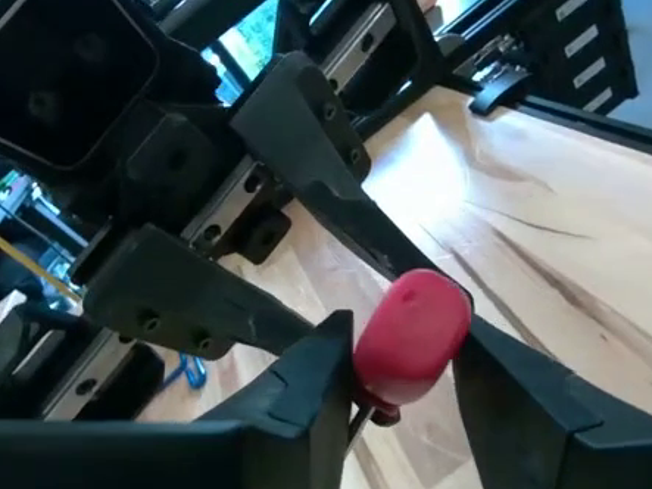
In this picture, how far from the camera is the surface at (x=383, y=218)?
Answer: 121mm
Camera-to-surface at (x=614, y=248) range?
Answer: 262mm
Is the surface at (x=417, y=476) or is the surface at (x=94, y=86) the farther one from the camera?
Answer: The surface at (x=417, y=476)
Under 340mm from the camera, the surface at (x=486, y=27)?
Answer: No
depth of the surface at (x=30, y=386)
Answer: 133mm
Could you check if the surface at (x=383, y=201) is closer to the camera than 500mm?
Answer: Yes
